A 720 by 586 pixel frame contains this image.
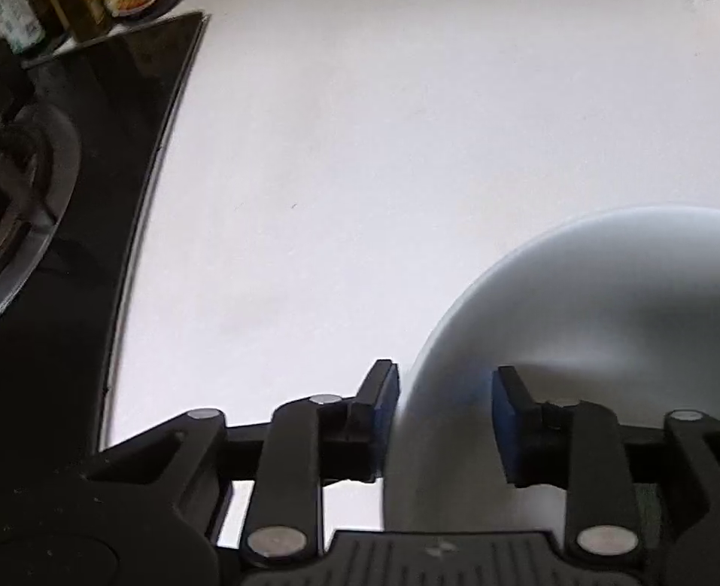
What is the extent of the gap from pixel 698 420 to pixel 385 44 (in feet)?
0.994

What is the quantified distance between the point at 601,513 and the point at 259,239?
0.725ft

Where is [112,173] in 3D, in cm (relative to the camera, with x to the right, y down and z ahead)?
(-14.7, -6.6, 30.3)

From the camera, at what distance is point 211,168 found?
0.294 meters

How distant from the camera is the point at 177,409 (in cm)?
22.6

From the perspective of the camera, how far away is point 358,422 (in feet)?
0.347

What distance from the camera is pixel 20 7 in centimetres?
36.4

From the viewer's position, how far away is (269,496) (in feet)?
0.243

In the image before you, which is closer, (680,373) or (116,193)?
(680,373)

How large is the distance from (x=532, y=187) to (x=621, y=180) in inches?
1.76

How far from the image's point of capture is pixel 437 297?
9.12 inches

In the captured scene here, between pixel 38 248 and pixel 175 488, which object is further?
pixel 38 248

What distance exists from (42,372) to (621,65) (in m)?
0.356

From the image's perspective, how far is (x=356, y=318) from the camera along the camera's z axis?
0.234 m

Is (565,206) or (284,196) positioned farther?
(284,196)

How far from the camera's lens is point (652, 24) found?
0.299 metres

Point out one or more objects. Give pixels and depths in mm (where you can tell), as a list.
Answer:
- white countertop (445,71): 303 mm
- bowl (633,304)

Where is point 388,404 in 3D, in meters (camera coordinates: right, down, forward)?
(0.006, 0.024, 0.119)
